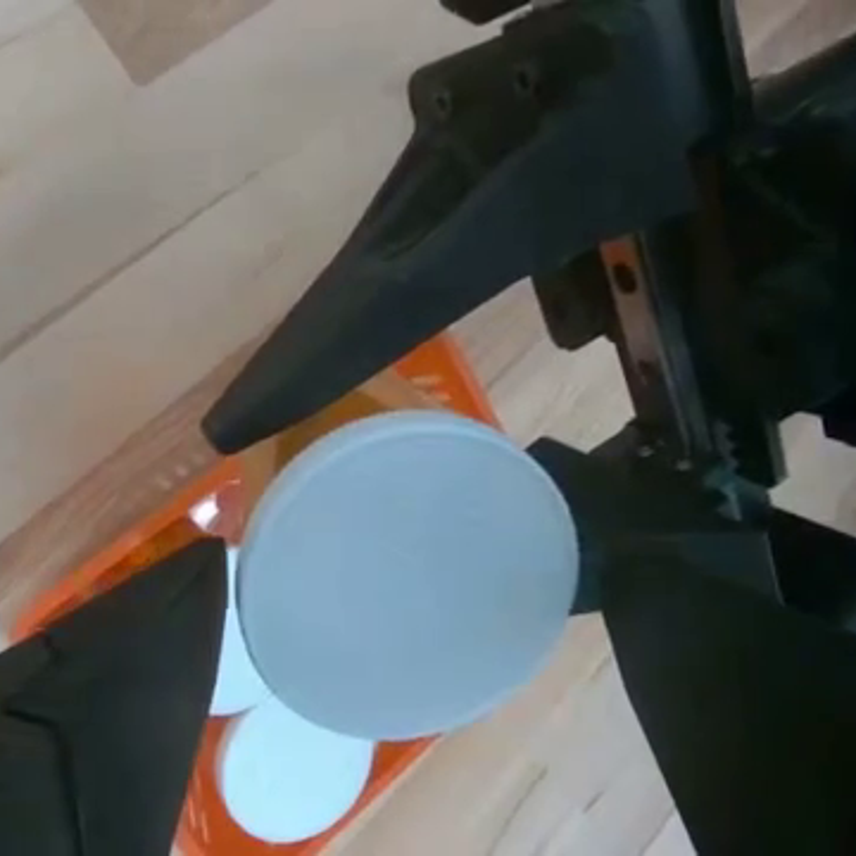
Question: Confirm or deny: the white cap at <412, 538> is wider than 2 cm. Write 1 for yes and 0 for no.
Answer: 1

